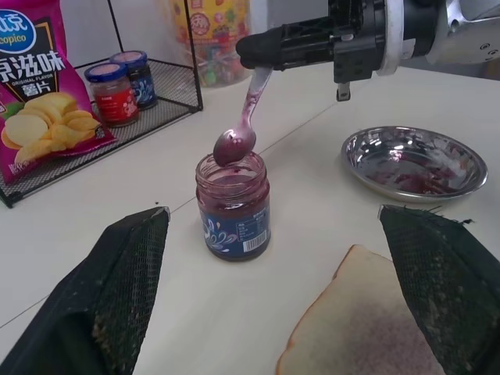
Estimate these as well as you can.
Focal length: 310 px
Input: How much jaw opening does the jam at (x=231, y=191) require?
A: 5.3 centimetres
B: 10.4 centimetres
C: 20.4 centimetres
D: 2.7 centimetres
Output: A
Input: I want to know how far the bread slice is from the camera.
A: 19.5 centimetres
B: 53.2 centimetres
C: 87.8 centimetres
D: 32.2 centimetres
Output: A
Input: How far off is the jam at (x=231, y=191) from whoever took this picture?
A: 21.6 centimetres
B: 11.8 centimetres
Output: A
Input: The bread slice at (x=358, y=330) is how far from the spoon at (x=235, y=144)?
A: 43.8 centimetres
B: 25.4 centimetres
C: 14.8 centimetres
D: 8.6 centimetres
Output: C
